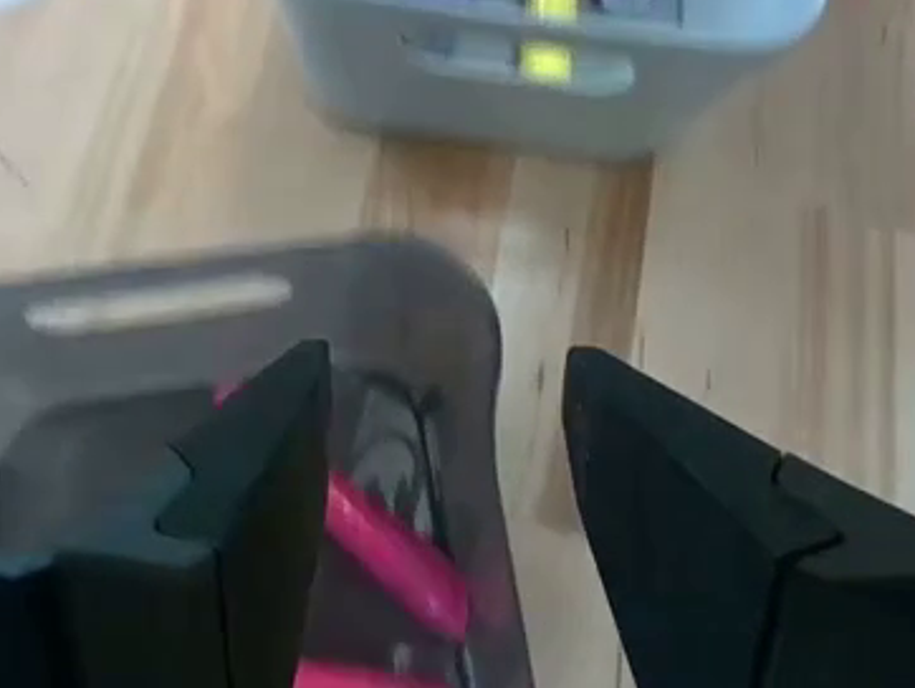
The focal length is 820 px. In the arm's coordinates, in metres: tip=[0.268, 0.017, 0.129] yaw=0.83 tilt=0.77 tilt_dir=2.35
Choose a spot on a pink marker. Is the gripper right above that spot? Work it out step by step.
Pink marker: at (385, 557)
Where the gripper would land: (407, 506)
Gap right in the picture ≈ -0.006 m
Gap up in the picture ≈ -0.014 m
Picture right, in the arm's axes = (cos(yaw), sin(yaw)) = (cos(0.83), sin(0.83)) = (0.675, 0.738)
Picture up, in the arm's axes = (-sin(yaw), cos(yaw)) = (-0.738, 0.675)
Move = gap right · picture right + gap up · picture up = -0.006 · (0.675, 0.738) + (-0.014) · (-0.738, 0.675) = (0.006, -0.014) m
New position = tip + move = (0.268, 0.017) + (0.006, -0.014) = (0.274, 0.003) m
Length of the move = √(0.006² + (-0.014)²) = 0.015 m
Lined up (within 0.02 m)? 0.015 < 0.02, so yes
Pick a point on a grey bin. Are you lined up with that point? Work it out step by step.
Grey bin: at (549, 36)
Where the gripper would land: (407, 506)
Gap right in the picture ≈ 0.030 m
Gap up in the picture ≈ 0.096 m
Picture right, in the arm's axes = (cos(yaw), sin(yaw)) = (cos(0.83), sin(0.83)) = (0.675, 0.738)
Picture up, in the arm's axes = (-sin(yaw), cos(yaw)) = (-0.738, 0.675)
Move = gap right · picture right + gap up · picture up = 0.030 · (0.675, 0.738) + 0.096 · (-0.738, 0.675) = (-0.051, 0.087) m
New position = tip + move = (0.268, 0.017) + (-0.051, 0.087) = (0.217, 0.104) m
Length of the move = √((-0.051)² + 0.087²) = 0.101 m
Lined up (within 0.02 m)? 0.101 ≥ 0.02, so no
